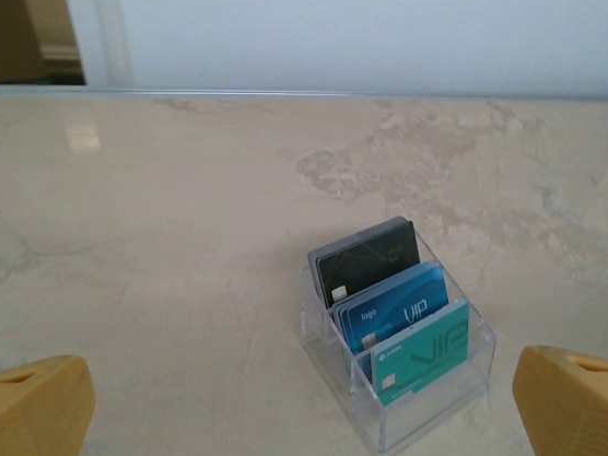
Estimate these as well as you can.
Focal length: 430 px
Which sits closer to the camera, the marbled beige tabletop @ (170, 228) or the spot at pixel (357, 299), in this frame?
The spot at pixel (357, 299)
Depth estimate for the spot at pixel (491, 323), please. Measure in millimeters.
Approx. 359 mm
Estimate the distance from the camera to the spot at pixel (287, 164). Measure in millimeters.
Approx. 469 mm
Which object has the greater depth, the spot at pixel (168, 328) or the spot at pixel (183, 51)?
The spot at pixel (183, 51)
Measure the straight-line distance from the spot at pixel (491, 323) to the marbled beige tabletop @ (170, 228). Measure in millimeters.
Approx. 290 mm
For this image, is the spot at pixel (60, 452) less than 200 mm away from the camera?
Yes
